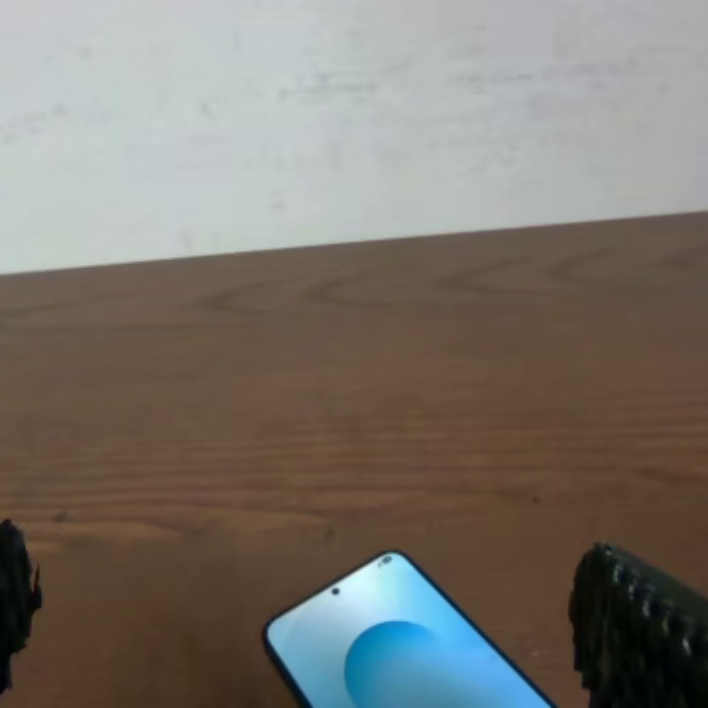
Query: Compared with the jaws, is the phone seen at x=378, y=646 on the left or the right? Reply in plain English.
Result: Relative to the end effector, the phone seen at x=378, y=646 falls on the right.
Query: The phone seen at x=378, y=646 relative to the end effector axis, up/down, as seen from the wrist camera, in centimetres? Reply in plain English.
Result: The end-effector-frame vertical offset from the gripper line to the phone seen at x=378, y=646 comes out to 14.2 cm down.
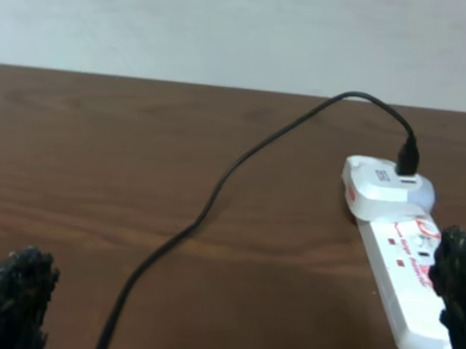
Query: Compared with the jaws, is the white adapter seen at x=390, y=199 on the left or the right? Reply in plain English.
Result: Relative to the end effector, the white adapter seen at x=390, y=199 falls on the right.
